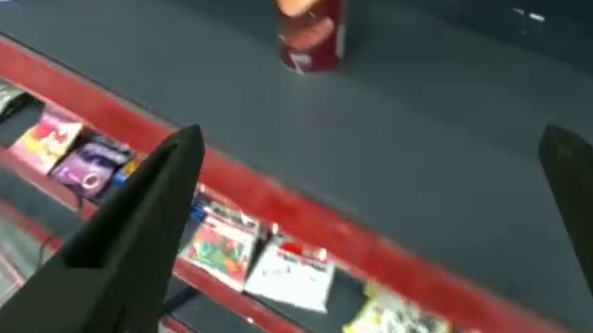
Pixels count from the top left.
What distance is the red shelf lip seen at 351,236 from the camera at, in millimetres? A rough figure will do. 342 millimetres
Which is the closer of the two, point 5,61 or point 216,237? Point 5,61
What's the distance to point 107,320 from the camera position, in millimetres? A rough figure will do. 78 millimetres
